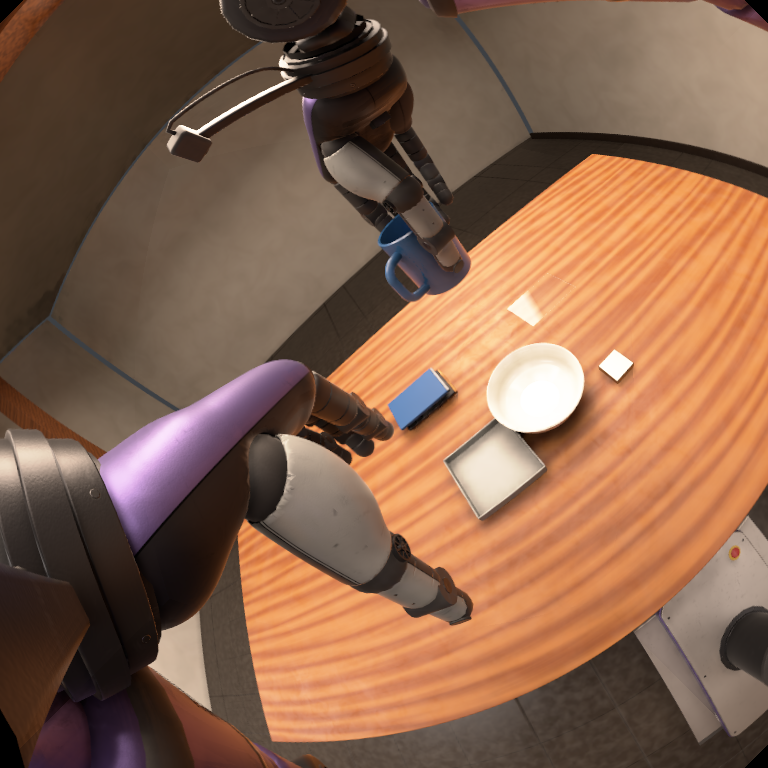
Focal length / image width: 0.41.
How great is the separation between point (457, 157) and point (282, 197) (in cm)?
224.5

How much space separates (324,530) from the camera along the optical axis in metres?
0.122

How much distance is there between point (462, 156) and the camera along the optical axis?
3.279m

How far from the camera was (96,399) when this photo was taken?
271.7 cm

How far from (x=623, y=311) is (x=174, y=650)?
3.568 meters

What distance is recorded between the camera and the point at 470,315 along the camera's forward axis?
2.554 ft

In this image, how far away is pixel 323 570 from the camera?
0.437 ft

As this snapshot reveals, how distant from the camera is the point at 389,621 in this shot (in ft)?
1.538

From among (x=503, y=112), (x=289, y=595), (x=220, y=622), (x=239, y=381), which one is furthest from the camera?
(x=503, y=112)

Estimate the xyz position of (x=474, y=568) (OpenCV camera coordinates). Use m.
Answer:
(0.148, 0.303, 0.446)

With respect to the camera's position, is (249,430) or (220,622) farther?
(220,622)

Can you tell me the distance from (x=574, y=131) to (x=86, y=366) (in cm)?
681.8

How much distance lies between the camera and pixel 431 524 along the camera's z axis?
0.542m

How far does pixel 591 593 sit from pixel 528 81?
15.593 feet

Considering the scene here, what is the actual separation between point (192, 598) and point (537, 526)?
1.605ft

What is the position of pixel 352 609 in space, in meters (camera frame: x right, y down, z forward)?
(-0.063, 0.452, 0.524)

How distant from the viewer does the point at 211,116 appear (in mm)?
2170

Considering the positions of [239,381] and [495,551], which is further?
[495,551]

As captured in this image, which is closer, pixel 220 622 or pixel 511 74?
pixel 220 622

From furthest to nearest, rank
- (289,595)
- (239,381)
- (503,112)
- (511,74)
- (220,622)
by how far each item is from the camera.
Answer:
(503,112) > (511,74) > (220,622) > (289,595) > (239,381)

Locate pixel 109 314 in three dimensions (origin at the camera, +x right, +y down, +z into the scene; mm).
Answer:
(-3493, -884, 2911)

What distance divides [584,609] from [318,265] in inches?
153.57

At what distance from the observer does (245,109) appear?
0.140 meters
